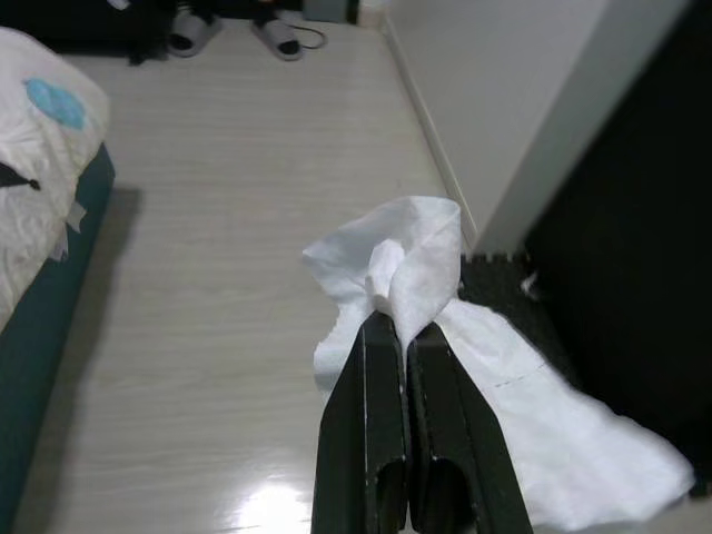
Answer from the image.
What depth does the camera see the surface at x=395, y=304 at? Answer in inches.
=> around 3.6 inches
Give me the depth of the surface at x=149, y=412. Answer in inches.
=> around 33.1 inches
So how far is the surface at x=518, y=267 from the surface at x=190, y=354? Answer in inches.
=> around 29.8 inches
quick q: the surface at x=417, y=416 farther from cam than the surface at x=536, y=128?
=> no
The surface at x=190, y=354 — depth? Answer in inches.
=> around 35.3 inches
